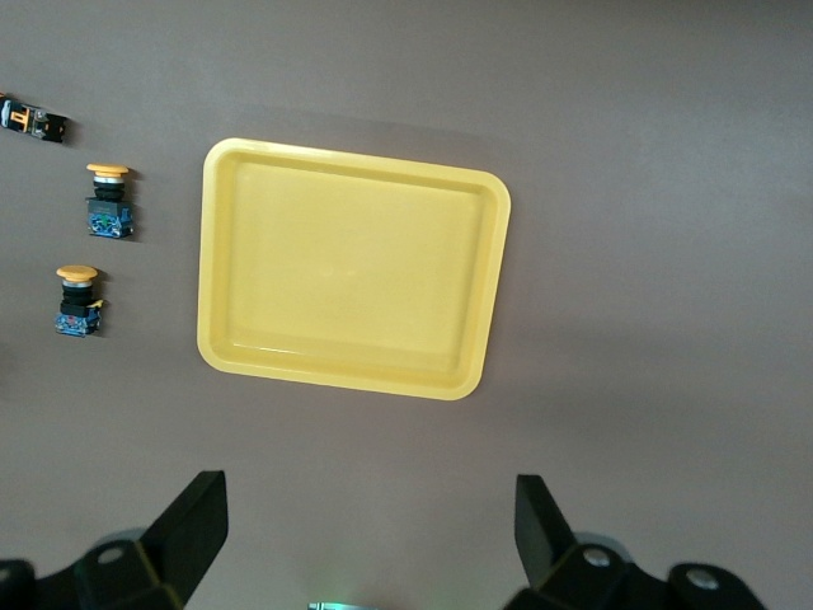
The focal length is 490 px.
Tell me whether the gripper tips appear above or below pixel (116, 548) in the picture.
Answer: Above
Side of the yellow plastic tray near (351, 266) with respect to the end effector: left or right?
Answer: Left
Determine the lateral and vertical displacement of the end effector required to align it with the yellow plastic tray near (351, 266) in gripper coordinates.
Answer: 5.3 centimetres left, then 5.9 centimetres up
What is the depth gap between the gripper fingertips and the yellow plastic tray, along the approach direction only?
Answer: 41.9 centimetres
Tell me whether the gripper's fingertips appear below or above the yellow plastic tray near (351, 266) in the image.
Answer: Below
